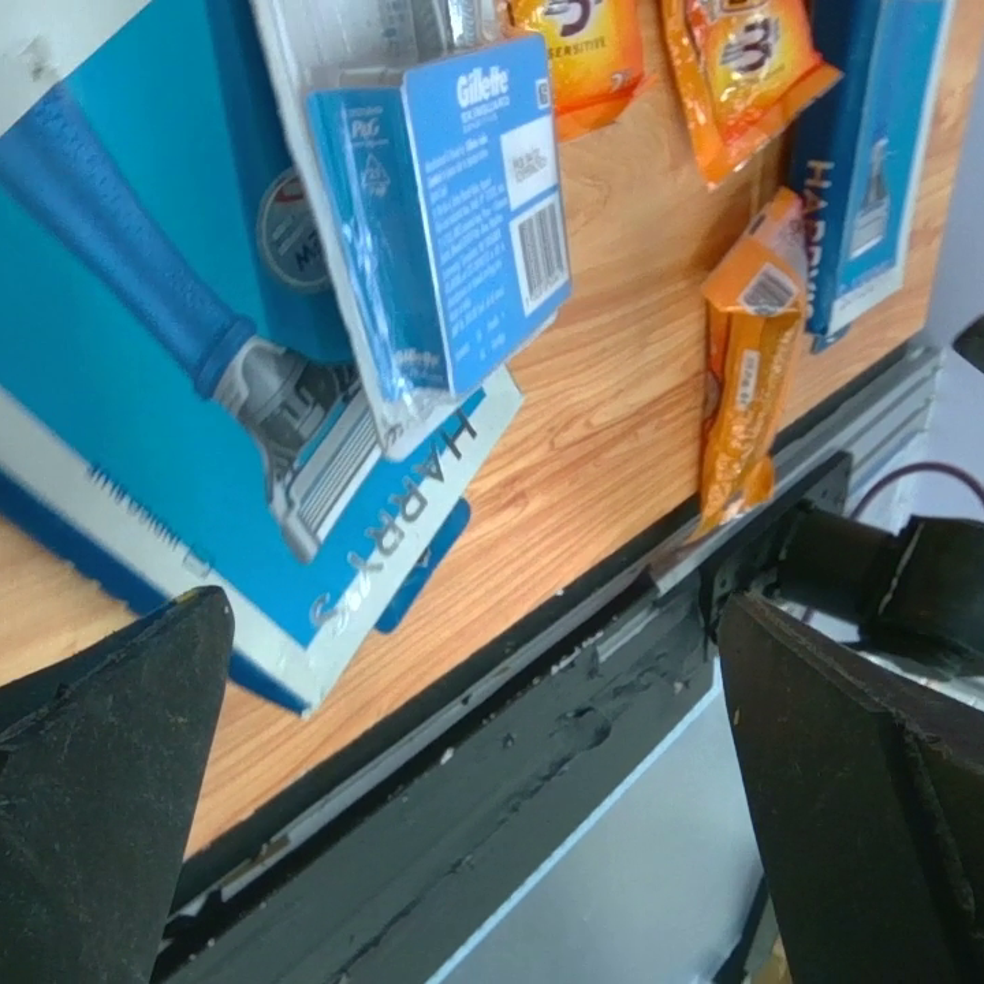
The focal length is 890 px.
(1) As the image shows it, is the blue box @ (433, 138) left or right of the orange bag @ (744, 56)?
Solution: left
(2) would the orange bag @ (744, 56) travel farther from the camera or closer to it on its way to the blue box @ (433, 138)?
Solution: closer
